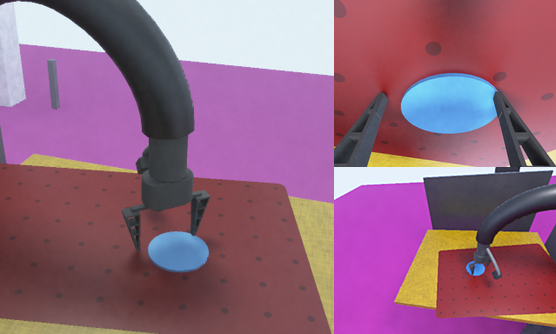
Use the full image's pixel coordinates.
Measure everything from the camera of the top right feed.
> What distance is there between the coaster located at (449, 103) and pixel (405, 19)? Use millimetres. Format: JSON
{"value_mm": 83}
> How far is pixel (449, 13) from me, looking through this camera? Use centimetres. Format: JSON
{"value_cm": 8.3}
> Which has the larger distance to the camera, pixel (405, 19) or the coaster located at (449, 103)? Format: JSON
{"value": "coaster located at (449, 103)"}
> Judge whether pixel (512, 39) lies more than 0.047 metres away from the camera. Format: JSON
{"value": true}
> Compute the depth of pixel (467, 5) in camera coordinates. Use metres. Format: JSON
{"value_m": 0.080}
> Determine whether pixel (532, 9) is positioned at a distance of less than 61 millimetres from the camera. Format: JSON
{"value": false}
